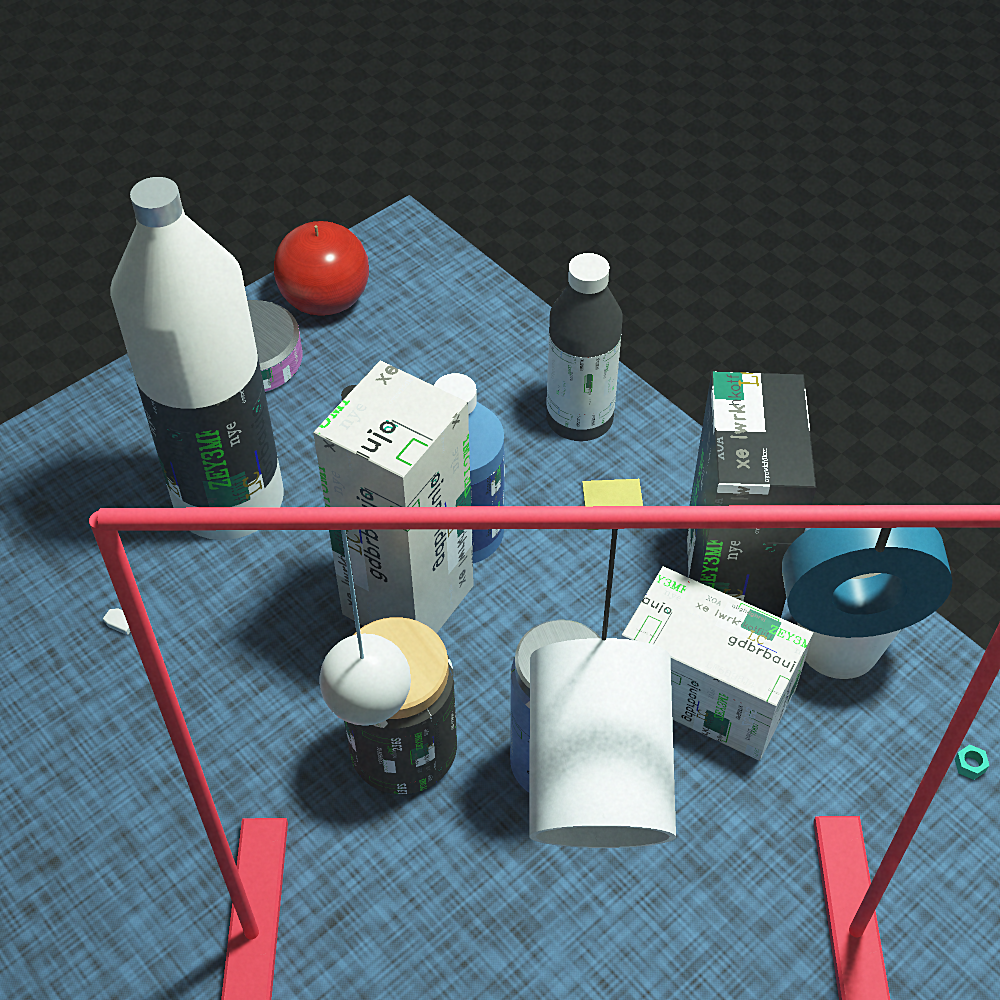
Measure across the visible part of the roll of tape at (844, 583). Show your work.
Physical size ≈ 7.1 cm
Endpoints: (784, 583), (951, 583)
Size in the image = 951 - 784 = 167 px
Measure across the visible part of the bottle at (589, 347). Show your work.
Physical size ≈ 5.4 cm
Endpoints: (549, 344), (619, 350)
Size in the image = √((619 - 549)² + (350 - 344)²) = 70 px
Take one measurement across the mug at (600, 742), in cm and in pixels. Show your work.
Physical size ≈ 6.4 cm
Endpoints: (530, 742), (672, 742)
Size in the image = 672 - 530 = 142 px
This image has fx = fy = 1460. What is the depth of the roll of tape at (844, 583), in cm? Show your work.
Distance = focal length × physical size / size in the image = 1460 × 7.1 / 167 = 62.1 cm
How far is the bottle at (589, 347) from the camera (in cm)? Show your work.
Distance = focal length × physical size / size in the image = 1460 × 5.4 / 70 = 112.6 cm
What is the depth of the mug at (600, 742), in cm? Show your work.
Distance = focal length × physical size / size in the image = 1460 × 6.4 / 142 = 65.8 cm
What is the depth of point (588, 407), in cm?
116.4
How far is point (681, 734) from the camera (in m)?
1.03
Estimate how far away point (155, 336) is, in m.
0.96
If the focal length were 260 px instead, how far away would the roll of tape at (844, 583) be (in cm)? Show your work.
Distance = focal length × physical size / size in the image = 260 × 7.1 / 167 = 11.1 cm
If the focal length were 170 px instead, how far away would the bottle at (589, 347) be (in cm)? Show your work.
Distance = focal length × physical size / size in the image = 170 × 5.4 / 70 = 13.1 cm
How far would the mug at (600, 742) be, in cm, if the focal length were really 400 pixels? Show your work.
Distance = focal length × physical size / size in the image = 400 × 6.4 / 142 = 18.0 cm
